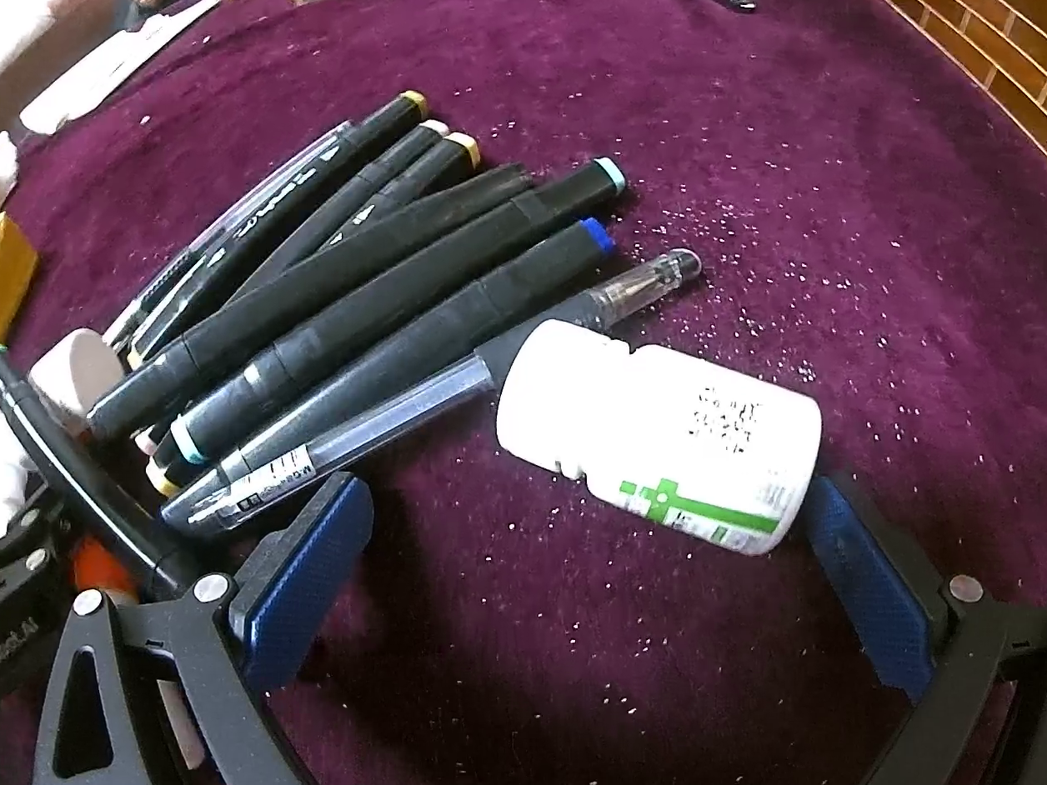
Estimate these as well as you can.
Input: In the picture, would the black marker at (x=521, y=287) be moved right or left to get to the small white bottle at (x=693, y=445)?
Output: right
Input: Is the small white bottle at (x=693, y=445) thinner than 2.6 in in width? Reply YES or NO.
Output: YES
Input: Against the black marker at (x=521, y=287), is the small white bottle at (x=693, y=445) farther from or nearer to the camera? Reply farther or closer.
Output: closer
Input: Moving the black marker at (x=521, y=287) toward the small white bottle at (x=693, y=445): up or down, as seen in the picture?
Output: down
